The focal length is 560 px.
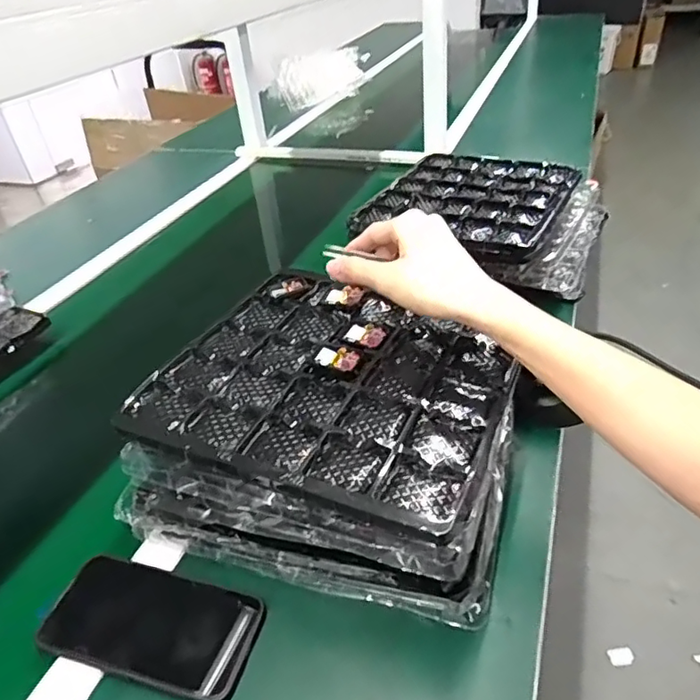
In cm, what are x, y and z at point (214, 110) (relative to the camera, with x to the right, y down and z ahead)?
(-52.4, -93.1, 217.8)

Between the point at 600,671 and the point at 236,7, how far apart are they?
1500mm

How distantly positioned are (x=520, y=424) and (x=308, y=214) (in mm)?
979

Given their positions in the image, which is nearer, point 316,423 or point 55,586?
point 316,423

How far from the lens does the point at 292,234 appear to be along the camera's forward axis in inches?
58.68

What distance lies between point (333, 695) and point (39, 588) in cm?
28.1

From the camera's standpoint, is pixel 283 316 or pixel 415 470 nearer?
pixel 415 470

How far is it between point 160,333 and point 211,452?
1077 mm

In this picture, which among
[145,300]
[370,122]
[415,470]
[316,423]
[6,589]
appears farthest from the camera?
[370,122]

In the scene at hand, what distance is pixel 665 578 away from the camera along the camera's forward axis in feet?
3.693

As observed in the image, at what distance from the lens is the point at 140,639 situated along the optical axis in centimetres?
41.8

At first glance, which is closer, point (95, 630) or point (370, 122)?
point (95, 630)

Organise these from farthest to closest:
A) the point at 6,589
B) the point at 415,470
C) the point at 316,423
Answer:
the point at 6,589
the point at 316,423
the point at 415,470

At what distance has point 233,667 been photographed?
412 mm

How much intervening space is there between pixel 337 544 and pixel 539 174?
675mm

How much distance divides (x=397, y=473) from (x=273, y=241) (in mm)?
1185

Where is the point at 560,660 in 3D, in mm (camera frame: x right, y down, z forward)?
(396, 582, 1061)

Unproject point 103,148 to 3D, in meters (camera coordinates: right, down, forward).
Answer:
(-0.917, -0.753, 2.113)

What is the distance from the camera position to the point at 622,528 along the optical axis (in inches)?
45.85

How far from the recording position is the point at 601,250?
205.5 centimetres

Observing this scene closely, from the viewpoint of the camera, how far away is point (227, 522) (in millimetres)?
451

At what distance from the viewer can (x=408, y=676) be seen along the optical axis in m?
0.407

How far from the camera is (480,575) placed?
0.424 m
